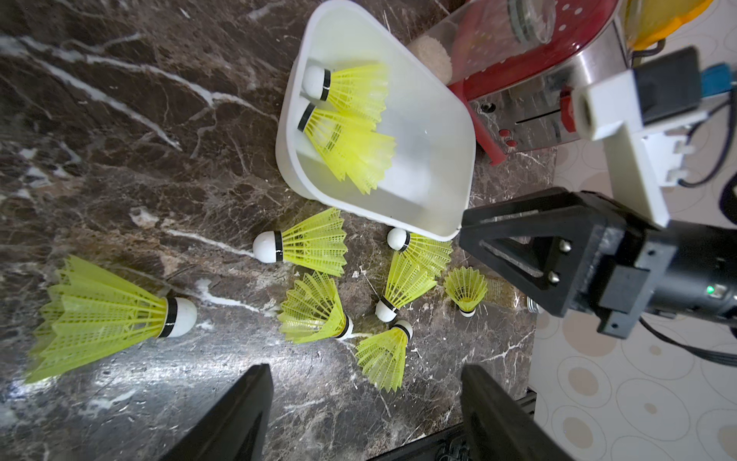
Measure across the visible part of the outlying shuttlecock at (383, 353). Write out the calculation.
Physical size ≈ 5.9 cm
Endpoints: (356, 347), (405, 358)
Size in pixels = √((405 - 356)² + (358 - 347)²) = 50 px
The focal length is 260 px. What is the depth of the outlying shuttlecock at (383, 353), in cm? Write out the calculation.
Distance = focal length · physical size / size in pixels = 260 · 5.9 / 50 = 30.7 cm
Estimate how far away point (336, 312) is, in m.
0.23
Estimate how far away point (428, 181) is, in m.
0.37
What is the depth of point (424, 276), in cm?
30.3
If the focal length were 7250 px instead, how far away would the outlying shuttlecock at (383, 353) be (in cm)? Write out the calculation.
Distance = focal length · physical size / size in pixels = 7250 · 5.9 / 50 = 855.5 cm
